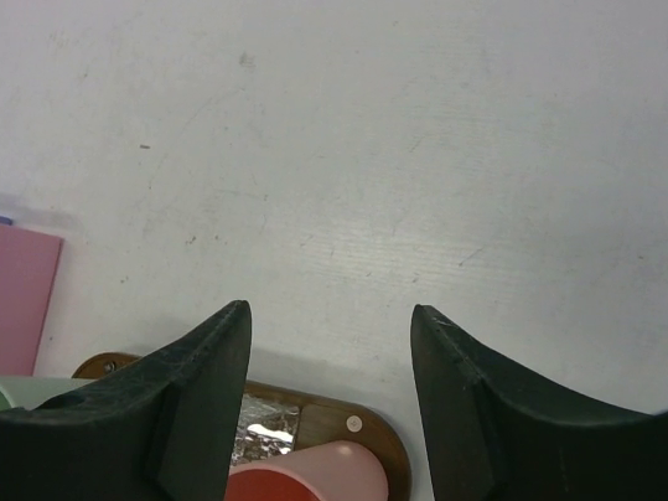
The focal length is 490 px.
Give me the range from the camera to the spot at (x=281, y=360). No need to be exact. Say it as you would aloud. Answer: three hundred ninety-six millimetres
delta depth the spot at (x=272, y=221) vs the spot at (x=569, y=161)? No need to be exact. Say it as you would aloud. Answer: sixty-nine millimetres
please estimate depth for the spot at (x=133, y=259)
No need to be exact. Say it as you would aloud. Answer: four hundred sixty millimetres
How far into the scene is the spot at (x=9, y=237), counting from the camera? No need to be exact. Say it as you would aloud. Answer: four hundred thirty-six millimetres
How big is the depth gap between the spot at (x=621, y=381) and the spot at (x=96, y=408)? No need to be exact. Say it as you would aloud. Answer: two hundred forty-eight millimetres
